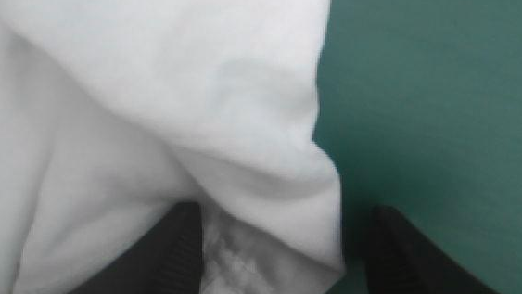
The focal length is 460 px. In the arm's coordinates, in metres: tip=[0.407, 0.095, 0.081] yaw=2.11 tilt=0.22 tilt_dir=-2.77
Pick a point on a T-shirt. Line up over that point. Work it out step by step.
T-shirt: at (262, 287)
Going straight down, the gripper lands at: (284, 237)
Offset right in the image ≈ -0.005 m
Offset up in the image ≈ -0.014 m
Image right, in the arm's axes = (cos(yaw), sin(yaw)) = (cos(2.11), sin(2.11)) = (-0.513, 0.858)
Image up, in the arm's axes = (-sin(yaw), cos(yaw)) = (-0.858, -0.513)
Move = offset right * image right + offset up * image up = -0.005 * (-0.513, 0.858) + (-0.014) * (-0.858, -0.513) = (0.015, 0.003) m
Target = tip + move = (0.407, 0.095) + (0.015, 0.003) = (0.422, 0.098) m
Distance to move = sqrt(0.015^2 + 0.003^2) = 0.015 m
Lined up to begin with (within 0.02 m)? 0.015 < 0.02, so yes
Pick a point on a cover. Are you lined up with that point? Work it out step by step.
Cover: at (206, 36)
Going straight down, the gripper lands at: (284, 237)
Offset right in the image ≈ -0.020 m
Offset up in the image ≈ 0.052 m
Image right, in the arm's axes = (cos(yaw), sin(yaw)) = (cos(2.11), sin(2.11)) = (-0.513, 0.858)
Image up, in the arm's axes = (-sin(yaw), cos(yaw)) = (-0.858, -0.513)
Move = offset right * image right + offset up * image up = -0.020 * (-0.513, 0.858) + 0.052 * (-0.858, -0.513) = (-0.034, -0.044) m
Target = tip + move = (0.407, 0.095) + (-0.034, -0.044) = (0.373, 0.051) m
Distance to move = sqrt((-0.034)^2 + (-0.044)^2) = 0.056 m
Lined up (within 0.02 m)? 0.056 >= 0.02, so no
